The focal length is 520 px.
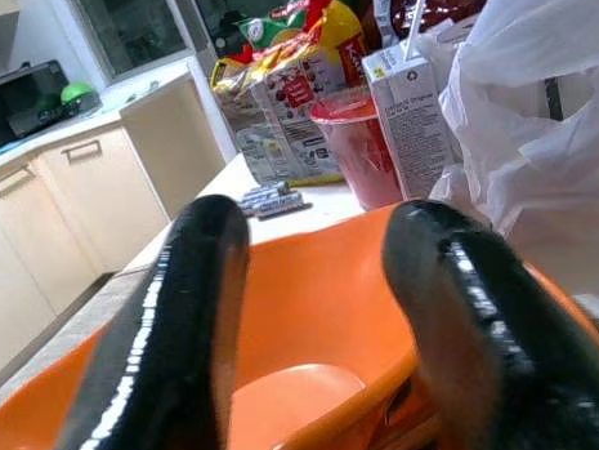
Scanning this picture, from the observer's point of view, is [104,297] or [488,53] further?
[104,297]

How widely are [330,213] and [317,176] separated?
0.212 ft

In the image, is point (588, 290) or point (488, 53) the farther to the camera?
point (588, 290)

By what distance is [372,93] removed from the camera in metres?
0.285

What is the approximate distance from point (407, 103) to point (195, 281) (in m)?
0.232

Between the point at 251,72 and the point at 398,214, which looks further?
the point at 251,72

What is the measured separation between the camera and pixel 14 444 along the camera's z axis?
0.206m

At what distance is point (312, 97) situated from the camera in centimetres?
44.4

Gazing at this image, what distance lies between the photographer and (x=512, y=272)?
0.232ft

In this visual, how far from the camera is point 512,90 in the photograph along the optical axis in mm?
223

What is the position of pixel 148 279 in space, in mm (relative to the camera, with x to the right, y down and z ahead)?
(-21, 7, 71)

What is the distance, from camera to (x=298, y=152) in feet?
1.587

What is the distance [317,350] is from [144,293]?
0.199 metres

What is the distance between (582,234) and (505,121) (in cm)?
7.5

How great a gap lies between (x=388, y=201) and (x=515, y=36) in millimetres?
179

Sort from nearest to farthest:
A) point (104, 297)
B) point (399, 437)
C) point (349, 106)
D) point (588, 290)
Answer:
point (399, 437) → point (588, 290) → point (349, 106) → point (104, 297)

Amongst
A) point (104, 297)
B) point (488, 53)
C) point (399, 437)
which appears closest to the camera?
point (399, 437)

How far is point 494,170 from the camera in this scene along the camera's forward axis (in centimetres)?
24.2

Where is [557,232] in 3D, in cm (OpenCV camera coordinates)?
(12.5, 0.3, 25.7)

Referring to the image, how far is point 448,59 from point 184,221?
21.9 centimetres

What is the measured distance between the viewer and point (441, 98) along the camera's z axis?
0.240 m

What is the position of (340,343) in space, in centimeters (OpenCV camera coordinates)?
(1.9, 5.6, 25.2)

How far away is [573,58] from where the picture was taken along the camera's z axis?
220 mm
